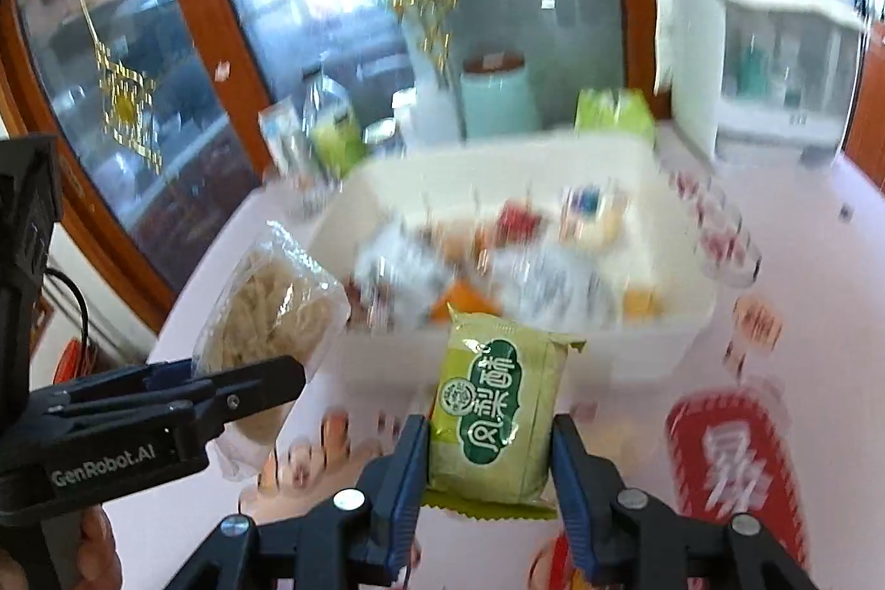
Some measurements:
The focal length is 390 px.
Query: How long is the dark green label in actual size, in millimeters? No need to be exact. Answer in a sentence.
Result: The longest visible dimension of the dark green label is 38 mm.
Query: How wide must the gripper open to fit around the dark green label, in millimeters? No need to be exact. Answer in a sentence.
Result: The real width of the dark green label is roughly 13 mm.
Query: Let me check the distance from the dark green label at x=495, y=374 to the green packet at x=492, y=415. (in millimeters) No need to be exact. Answer in a sentence.
Result: The vector from the dark green label at x=495, y=374 to the green packet at x=492, y=415 has a length of 12 mm.
Query: please estimate depth for the green packet at x=492, y=415
(in millimeters) No need to be exact. Answer in a sentence.
Result: The image puts the green packet at x=492, y=415 at a depth of 113 mm.
